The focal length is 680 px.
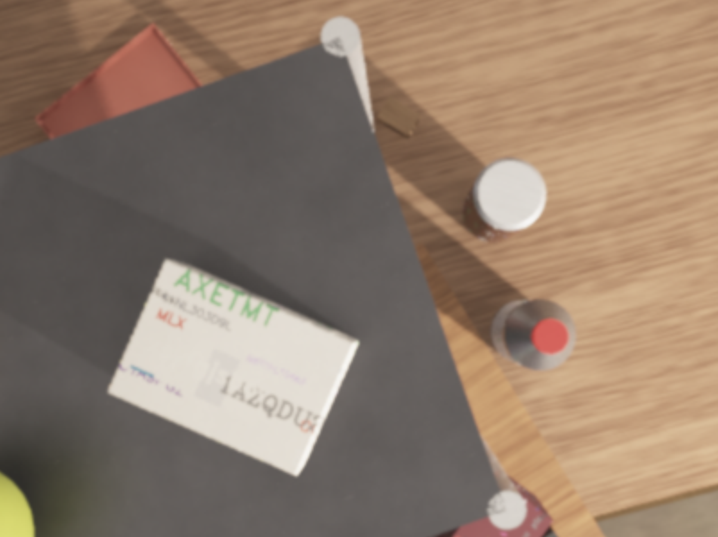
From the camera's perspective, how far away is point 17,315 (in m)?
0.354

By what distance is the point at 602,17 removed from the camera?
742 millimetres

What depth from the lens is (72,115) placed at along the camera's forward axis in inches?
30.22

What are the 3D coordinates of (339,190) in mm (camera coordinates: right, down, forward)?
(-9, -39, 348)

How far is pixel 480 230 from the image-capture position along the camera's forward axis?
26.48 inches

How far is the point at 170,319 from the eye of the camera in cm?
32.2

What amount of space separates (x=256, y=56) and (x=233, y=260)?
472 millimetres

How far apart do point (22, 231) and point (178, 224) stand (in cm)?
7.9

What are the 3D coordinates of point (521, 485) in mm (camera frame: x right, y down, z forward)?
(177, 237, 709)

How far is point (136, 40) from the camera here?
29.95 inches

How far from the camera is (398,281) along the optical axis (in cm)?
34.3

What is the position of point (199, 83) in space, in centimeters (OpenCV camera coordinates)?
(-16.8, -19.5, 75.1)

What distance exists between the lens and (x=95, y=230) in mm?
355

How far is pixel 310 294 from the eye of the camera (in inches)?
13.61
